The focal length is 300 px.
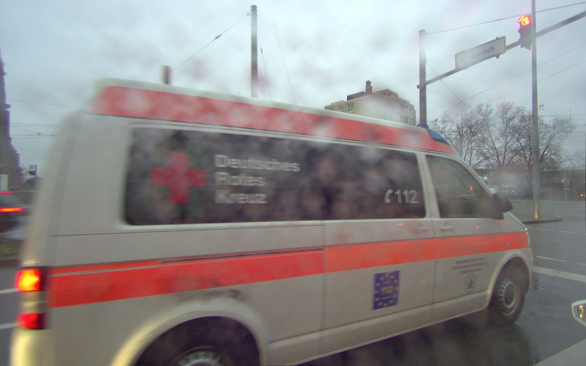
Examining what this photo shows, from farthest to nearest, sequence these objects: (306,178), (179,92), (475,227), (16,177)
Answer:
1. (475,227)
2. (306,178)
3. (179,92)
4. (16,177)

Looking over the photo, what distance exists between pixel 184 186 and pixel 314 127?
3.67ft

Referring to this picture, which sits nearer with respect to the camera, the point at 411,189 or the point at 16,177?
the point at 16,177

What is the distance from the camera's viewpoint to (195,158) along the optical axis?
169cm

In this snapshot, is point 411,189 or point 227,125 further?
point 411,189

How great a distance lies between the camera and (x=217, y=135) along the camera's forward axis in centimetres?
188

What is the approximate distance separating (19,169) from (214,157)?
0.89 m

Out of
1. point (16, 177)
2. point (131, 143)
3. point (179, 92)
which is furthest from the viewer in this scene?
point (179, 92)

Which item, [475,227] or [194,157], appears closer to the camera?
[194,157]

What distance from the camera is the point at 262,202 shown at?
6.37 ft

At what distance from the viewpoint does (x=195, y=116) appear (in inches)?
68.8

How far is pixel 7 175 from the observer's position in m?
1.39

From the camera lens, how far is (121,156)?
1677 millimetres

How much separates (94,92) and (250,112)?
2.95ft

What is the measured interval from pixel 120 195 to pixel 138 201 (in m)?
0.09

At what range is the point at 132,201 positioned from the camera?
1.66 metres

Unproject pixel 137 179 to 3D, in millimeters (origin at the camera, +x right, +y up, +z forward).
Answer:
(-897, 32, 1707)

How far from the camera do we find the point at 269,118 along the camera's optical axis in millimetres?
2128

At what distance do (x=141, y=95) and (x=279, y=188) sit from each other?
1.01 meters

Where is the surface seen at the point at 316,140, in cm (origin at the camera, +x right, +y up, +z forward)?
(16, 33, 230)

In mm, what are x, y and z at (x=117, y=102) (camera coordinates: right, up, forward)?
(-1000, 451, 1693)

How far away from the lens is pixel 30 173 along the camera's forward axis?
151 centimetres

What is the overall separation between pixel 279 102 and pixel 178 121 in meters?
0.82
